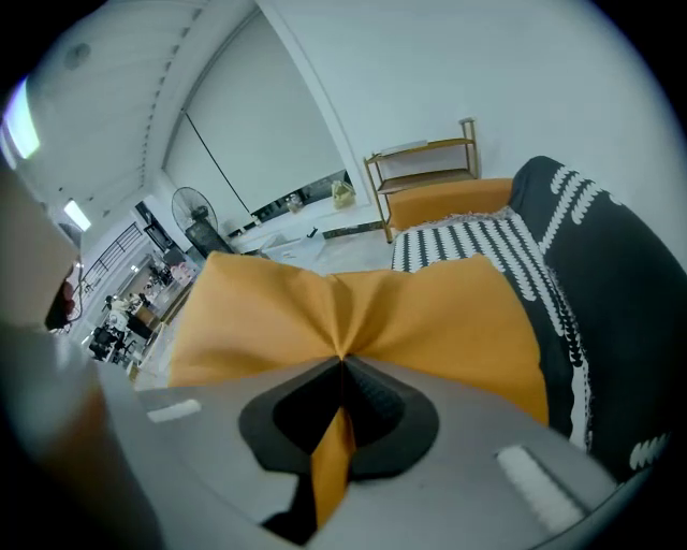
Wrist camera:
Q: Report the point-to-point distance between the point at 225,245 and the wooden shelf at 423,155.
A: 239 cm
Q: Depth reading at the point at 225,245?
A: 187 cm
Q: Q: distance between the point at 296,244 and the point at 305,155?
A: 89 cm
